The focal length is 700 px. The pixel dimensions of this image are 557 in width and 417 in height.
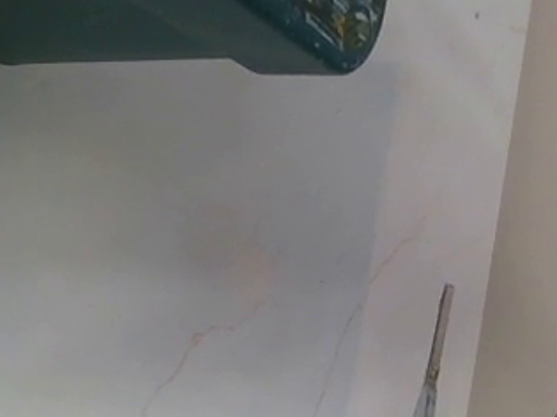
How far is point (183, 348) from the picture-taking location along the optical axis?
201mm

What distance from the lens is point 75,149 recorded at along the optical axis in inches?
6.22

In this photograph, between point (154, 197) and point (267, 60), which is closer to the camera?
point (267, 60)

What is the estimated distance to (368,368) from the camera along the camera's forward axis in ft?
1.124

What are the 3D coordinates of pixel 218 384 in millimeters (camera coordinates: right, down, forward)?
(-20, 57, 221)

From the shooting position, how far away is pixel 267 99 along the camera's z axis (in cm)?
23.2

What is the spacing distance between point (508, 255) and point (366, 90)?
0.350 m

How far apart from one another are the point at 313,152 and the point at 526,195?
15.44 inches

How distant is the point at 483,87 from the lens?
1.577 feet

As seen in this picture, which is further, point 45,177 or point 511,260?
point 511,260

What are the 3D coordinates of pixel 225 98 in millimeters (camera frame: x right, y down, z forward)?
(-16, -32, 210)

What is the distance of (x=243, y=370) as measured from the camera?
0.234 meters

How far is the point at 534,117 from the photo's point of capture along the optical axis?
608 millimetres

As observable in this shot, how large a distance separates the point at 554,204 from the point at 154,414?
48.6 cm

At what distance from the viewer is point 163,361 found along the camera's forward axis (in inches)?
7.62

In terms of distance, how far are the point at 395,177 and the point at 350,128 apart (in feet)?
0.208

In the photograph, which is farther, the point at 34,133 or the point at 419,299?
the point at 419,299
